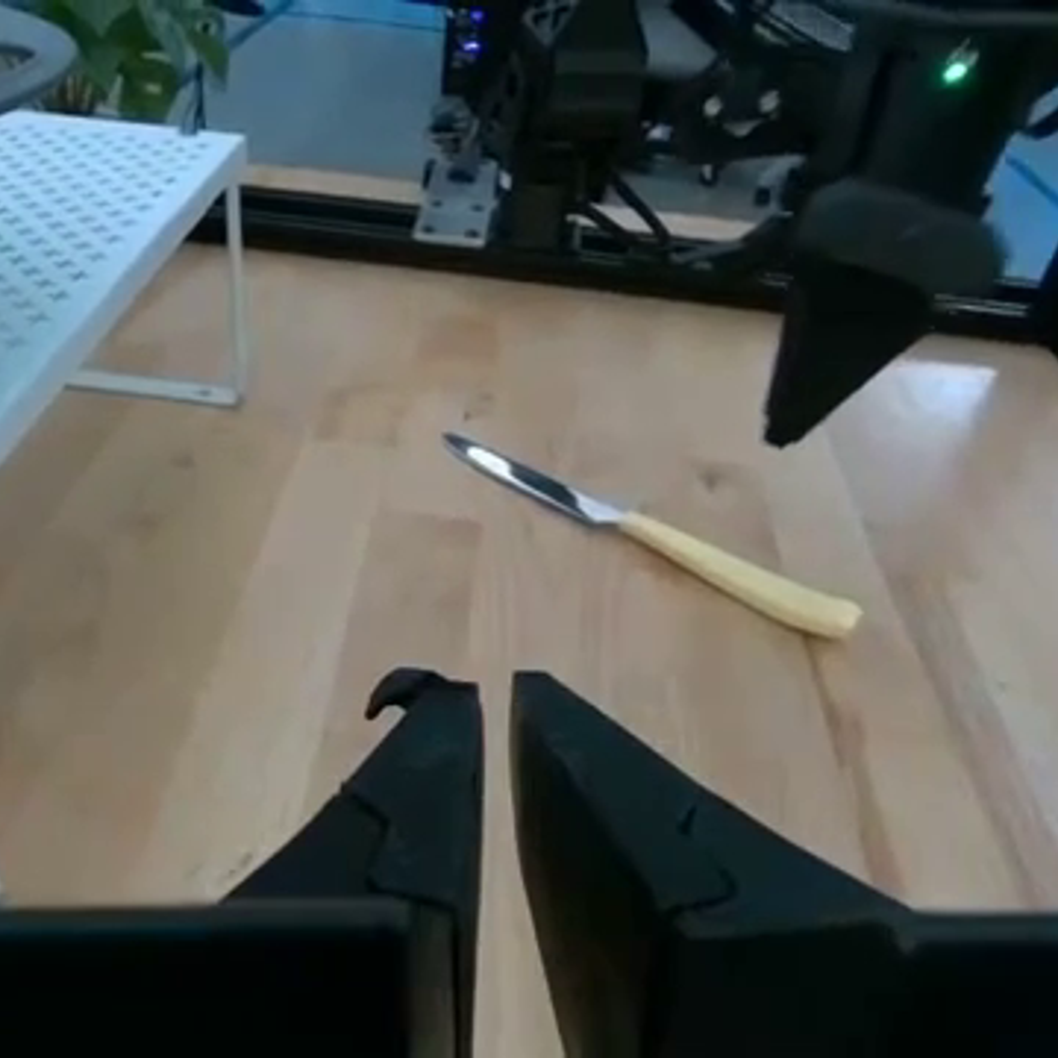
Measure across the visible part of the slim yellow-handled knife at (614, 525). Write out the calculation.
Real span: about 19.1 cm
Opposite edges: (468, 463), (852, 627)
Apparent span = sqrt((852 - 468)^2 + (627 - 463)^2) = 418 px
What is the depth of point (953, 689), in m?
0.38
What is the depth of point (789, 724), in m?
0.36
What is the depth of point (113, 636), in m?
0.37
